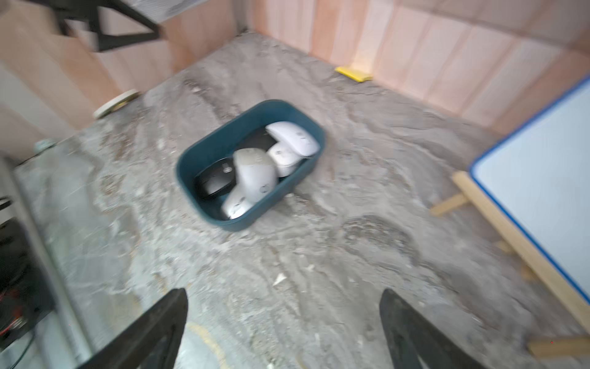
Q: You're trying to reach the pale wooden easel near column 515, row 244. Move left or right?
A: right
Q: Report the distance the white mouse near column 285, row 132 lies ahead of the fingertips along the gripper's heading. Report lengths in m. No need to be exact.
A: Around 0.32m forward.
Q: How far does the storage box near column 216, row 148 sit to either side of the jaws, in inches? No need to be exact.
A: Looks like 5in to the left.
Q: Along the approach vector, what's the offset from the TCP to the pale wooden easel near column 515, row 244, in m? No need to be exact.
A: 0.13m.
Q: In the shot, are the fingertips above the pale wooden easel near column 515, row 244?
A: No.
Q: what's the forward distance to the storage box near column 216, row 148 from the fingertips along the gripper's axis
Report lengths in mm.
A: 318mm or so.
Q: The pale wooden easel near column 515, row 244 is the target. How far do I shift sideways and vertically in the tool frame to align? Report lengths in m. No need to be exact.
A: Move 0.27m to the right and 0.08m down.
